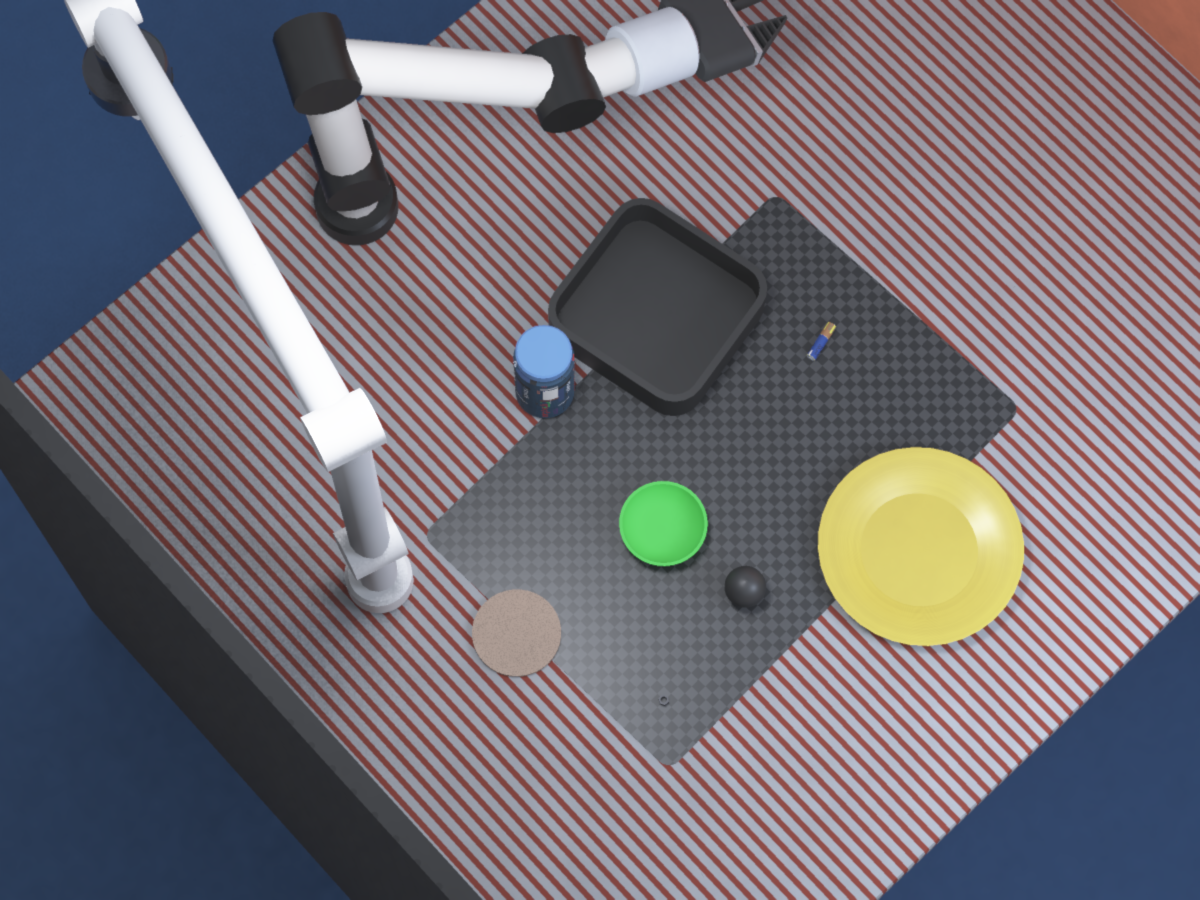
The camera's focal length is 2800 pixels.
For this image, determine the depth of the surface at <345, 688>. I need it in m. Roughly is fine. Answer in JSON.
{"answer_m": 2.8}
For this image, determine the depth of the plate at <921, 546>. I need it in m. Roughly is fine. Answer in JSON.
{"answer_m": 2.9}
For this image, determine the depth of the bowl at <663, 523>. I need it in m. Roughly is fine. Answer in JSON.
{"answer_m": 2.9}
